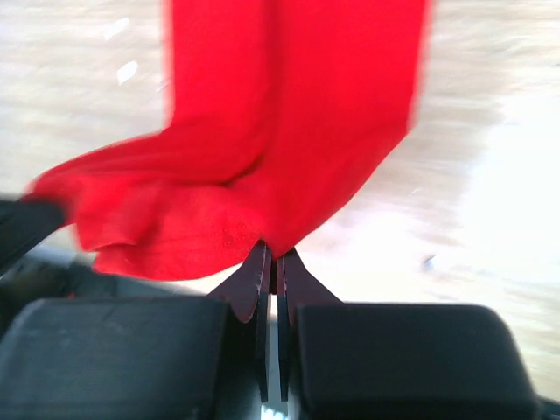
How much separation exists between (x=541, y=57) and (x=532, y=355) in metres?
0.22

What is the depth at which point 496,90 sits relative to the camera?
9.39 inches

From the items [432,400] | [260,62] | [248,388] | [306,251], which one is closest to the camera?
[432,400]

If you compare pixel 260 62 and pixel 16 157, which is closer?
pixel 260 62

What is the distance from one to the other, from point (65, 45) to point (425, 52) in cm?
36.7

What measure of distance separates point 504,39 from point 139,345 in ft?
0.95

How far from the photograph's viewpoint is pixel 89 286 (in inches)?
16.55

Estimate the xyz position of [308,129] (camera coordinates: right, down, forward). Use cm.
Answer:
(2.2, -6.6, 28.3)

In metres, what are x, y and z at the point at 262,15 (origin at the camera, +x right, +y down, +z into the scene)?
(-0.015, -0.157, 0.274)

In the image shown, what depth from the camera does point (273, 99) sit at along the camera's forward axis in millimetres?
293

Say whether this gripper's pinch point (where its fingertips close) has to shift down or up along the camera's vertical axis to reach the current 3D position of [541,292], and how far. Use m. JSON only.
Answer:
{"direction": "down", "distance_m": 0.044}

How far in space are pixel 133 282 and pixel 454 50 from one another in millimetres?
388

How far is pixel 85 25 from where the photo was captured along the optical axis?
354 millimetres

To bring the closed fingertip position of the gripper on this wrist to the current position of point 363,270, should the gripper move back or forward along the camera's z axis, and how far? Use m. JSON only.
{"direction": "forward", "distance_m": 0.149}

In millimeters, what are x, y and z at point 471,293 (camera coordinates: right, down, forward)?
(151, 67, 271)

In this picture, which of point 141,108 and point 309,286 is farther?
point 141,108

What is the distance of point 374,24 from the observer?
249mm

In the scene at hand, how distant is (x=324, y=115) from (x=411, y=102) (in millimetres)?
67

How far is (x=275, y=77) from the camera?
28.8cm

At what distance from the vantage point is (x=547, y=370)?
0.859ft

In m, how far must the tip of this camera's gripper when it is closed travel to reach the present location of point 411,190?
0.17

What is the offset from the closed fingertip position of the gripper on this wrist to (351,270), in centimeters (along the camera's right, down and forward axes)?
(6.5, 3.6, 15.4)

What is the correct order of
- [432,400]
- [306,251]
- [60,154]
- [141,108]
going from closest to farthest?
[432,400] < [306,251] < [141,108] < [60,154]

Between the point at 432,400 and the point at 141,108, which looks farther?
the point at 141,108

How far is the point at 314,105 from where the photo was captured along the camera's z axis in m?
0.28

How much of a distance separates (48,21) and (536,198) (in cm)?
49.6

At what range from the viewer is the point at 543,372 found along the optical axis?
0.862 feet
